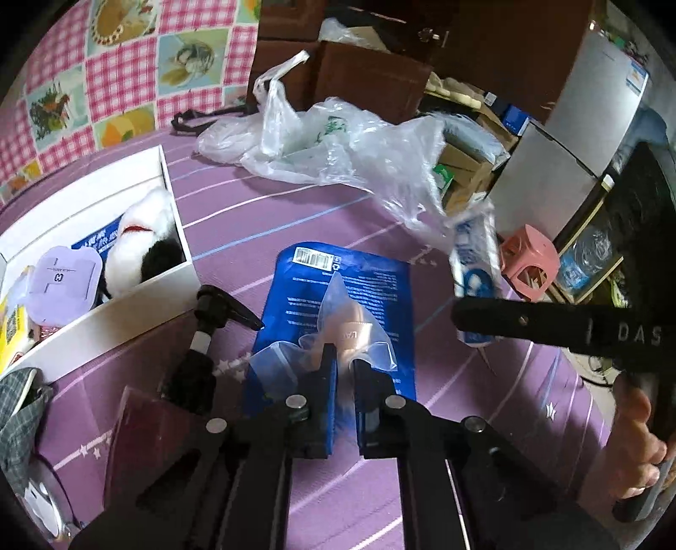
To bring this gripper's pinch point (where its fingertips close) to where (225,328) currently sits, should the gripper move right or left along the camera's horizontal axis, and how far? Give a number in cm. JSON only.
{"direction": "left", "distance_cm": 7.2}

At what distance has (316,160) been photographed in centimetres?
19.2

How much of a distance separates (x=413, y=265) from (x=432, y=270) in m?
0.018

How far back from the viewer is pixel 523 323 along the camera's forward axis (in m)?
0.096

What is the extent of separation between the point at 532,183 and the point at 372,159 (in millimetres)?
1347

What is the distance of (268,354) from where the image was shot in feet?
0.417

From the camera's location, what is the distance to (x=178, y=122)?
273mm

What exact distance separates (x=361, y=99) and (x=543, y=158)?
1065 millimetres

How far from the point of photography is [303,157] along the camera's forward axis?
198mm

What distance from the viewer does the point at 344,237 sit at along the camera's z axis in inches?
8.45

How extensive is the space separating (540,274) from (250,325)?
1.364 metres

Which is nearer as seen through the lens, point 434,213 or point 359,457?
point 359,457

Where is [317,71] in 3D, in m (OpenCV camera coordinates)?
(-0.054, -0.437, 0.399)

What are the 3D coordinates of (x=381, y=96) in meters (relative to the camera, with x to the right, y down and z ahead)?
(0.098, -0.487, 0.540)

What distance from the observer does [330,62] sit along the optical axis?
386 mm

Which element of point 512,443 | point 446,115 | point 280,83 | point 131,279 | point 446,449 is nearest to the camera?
point 446,449

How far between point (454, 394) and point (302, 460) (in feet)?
0.341

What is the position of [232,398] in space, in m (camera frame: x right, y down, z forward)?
(-0.060, 0.062, 0.121)

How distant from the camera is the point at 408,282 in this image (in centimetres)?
19.6

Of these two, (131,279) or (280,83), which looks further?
(280,83)

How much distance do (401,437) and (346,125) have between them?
212 mm

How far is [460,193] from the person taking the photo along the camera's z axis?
1043 millimetres

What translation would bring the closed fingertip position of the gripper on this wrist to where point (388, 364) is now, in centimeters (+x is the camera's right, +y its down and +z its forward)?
(2.4, 0.8, 0.3)

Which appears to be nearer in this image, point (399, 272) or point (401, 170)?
point (401, 170)

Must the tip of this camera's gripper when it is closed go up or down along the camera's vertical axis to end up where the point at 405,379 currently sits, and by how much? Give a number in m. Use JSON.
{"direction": "down", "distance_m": 0.023}

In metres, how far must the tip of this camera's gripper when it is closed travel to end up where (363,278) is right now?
0.070

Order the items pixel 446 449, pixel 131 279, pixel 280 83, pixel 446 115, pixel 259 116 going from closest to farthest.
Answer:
pixel 446 449 → pixel 131 279 → pixel 280 83 → pixel 259 116 → pixel 446 115
